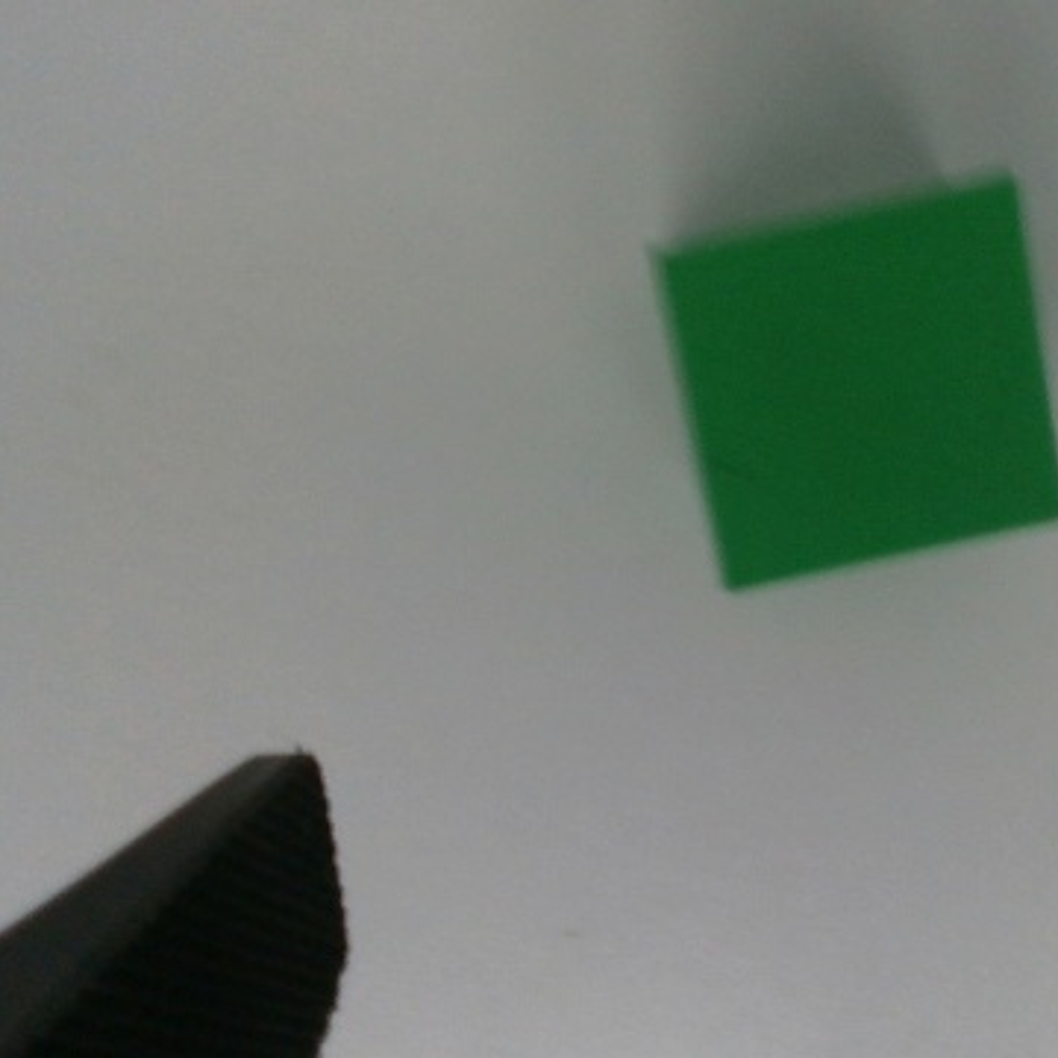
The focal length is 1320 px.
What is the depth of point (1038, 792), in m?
0.239
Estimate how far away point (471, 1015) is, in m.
0.242
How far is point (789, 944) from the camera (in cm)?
24.2
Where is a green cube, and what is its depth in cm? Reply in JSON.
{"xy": [865, 377], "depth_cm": 17.3}
